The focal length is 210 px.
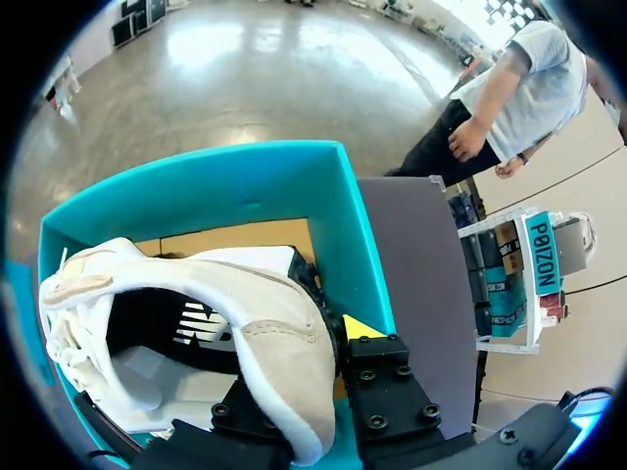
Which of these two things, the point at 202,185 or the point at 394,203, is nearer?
the point at 202,185

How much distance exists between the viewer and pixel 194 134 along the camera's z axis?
1.055 metres

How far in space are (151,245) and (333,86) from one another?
1.998 meters

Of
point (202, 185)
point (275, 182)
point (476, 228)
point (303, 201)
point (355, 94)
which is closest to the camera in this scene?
point (202, 185)

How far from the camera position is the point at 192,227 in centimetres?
21.9

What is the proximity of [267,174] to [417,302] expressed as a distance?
0.298 metres

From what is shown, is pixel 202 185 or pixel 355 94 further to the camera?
pixel 355 94

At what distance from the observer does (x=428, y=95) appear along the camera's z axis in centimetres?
211.3

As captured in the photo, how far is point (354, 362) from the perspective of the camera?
7.3cm

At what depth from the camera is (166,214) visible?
0.564ft

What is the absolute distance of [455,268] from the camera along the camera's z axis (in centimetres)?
36.1

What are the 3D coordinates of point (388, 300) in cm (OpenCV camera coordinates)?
(4.4, 4.3, 14.1)

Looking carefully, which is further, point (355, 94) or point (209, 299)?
point (355, 94)

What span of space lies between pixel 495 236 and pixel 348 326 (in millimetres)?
1230

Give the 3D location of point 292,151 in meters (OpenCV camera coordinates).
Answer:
(-0.028, -0.072, 0.153)

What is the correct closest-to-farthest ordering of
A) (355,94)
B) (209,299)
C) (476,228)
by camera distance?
(209,299)
(476,228)
(355,94)

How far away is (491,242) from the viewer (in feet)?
3.009

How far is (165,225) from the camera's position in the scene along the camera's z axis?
190 mm

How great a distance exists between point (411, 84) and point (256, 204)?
3060 millimetres

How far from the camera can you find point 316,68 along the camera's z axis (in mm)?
1577

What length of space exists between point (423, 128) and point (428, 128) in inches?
3.93

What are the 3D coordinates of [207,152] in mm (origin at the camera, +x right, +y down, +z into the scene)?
(-91, -67, 126)

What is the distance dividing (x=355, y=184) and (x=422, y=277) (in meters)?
0.250
